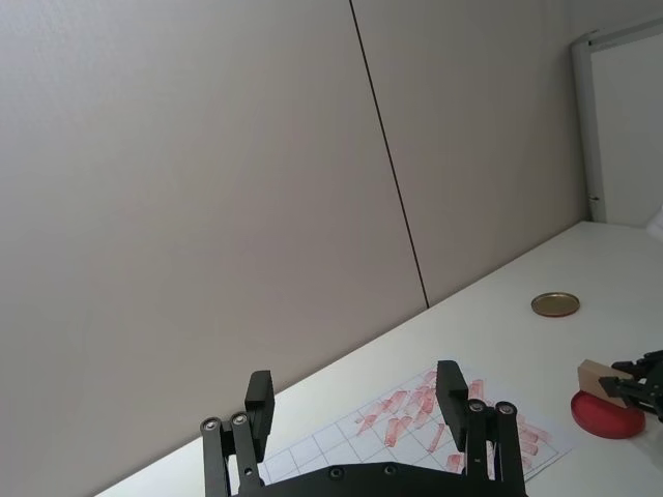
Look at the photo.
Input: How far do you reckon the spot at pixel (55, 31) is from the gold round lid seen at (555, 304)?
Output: ~0.727 m
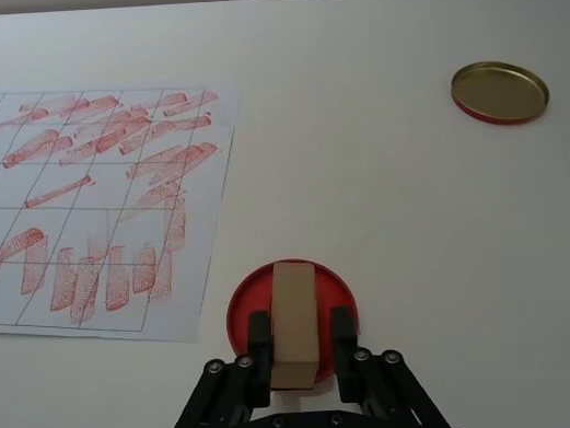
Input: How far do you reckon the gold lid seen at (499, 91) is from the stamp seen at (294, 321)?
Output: ~0.245 m
